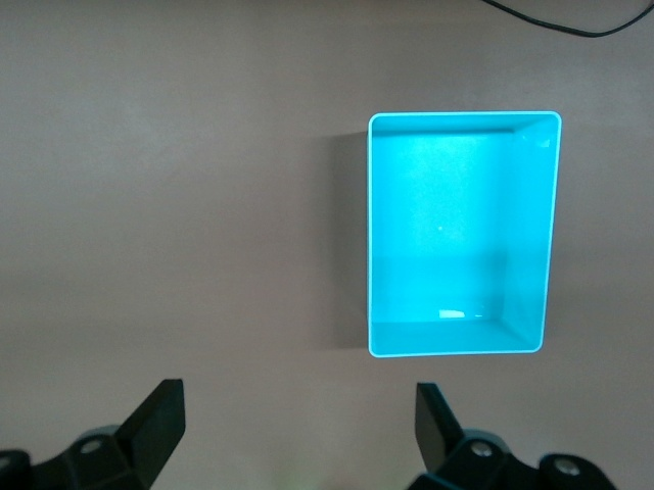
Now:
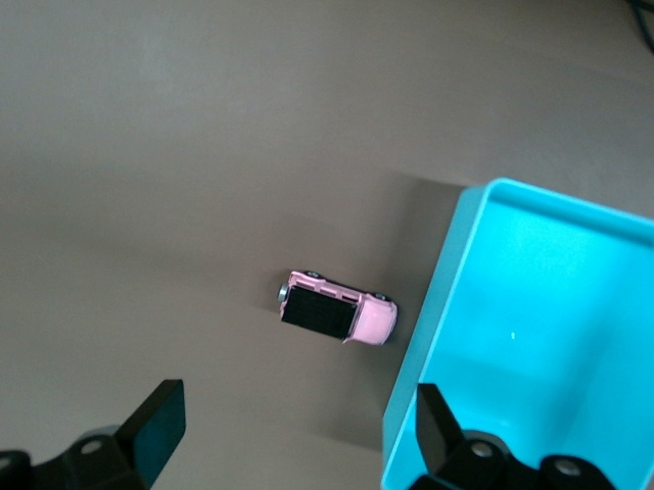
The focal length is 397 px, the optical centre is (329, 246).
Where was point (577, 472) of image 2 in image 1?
on the gripper
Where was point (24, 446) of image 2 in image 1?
hidden
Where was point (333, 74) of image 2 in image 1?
[267, 87]
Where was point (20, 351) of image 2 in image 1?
[112, 361]
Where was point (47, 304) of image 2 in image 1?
[120, 320]
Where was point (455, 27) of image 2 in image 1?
[339, 27]
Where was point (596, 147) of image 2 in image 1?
[466, 75]
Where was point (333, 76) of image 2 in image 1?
[268, 88]
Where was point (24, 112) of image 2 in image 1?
[63, 186]
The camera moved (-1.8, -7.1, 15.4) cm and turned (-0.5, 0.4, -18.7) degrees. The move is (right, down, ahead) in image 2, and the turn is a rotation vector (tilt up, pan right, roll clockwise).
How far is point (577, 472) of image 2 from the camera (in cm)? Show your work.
Same point in image 1: it moves with the camera, so can't triangulate
Depth ≈ 9.2 cm
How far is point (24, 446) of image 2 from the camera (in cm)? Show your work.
Same point in image 1: hidden, so can't triangulate
Depth ≈ 50.8 cm
